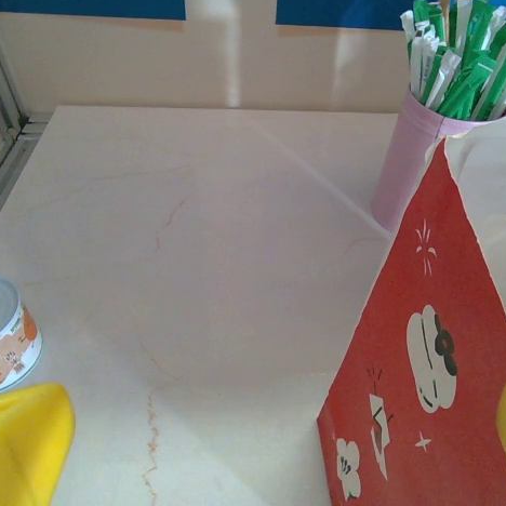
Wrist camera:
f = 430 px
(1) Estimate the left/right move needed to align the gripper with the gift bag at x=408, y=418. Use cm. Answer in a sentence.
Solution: It comes to 5.1 cm to the right.
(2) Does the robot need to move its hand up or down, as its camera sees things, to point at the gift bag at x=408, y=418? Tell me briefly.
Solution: Down, as the camera sees it.
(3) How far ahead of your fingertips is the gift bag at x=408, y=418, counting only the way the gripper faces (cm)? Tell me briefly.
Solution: 5.6 cm along the approach axis.
